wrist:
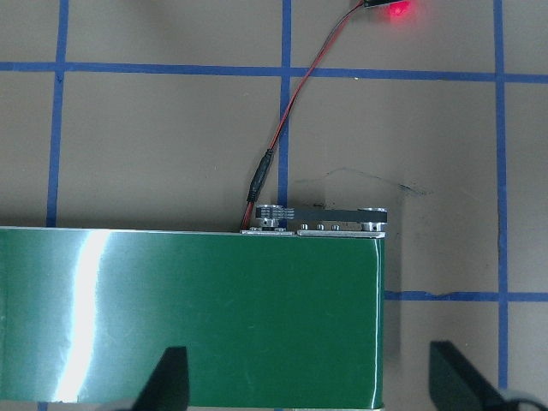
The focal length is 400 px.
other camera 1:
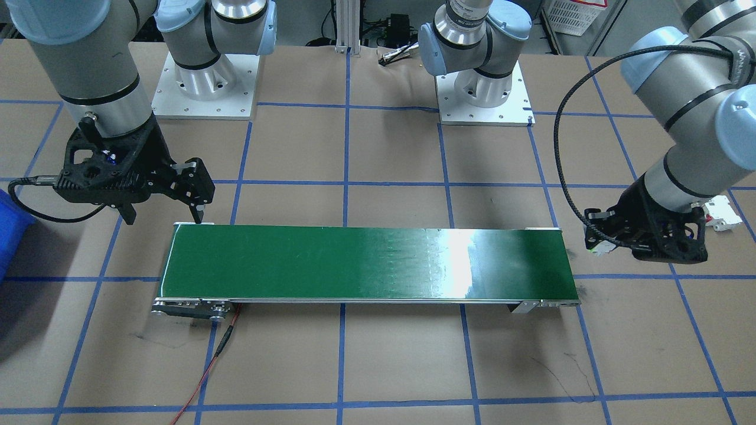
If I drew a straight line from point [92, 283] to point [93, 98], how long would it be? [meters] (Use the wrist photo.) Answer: 0.198 m.
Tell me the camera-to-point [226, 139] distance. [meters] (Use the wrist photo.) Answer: 0.425 m.
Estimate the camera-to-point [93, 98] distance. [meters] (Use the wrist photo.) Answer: 0.423 m.
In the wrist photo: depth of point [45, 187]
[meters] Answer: 0.417 m.
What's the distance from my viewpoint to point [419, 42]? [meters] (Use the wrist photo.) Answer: 0.436 m.
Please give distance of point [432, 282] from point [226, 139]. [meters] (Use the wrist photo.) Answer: 0.269 m.
